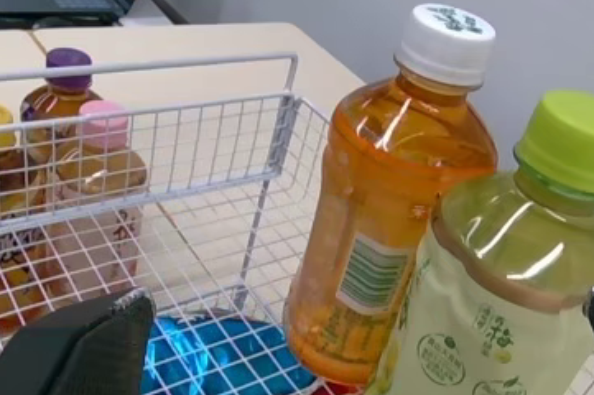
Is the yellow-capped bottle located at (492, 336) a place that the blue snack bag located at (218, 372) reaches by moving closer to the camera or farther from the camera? closer
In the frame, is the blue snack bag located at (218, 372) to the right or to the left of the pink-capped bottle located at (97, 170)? right
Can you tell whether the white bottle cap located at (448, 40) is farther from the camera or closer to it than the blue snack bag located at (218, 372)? closer
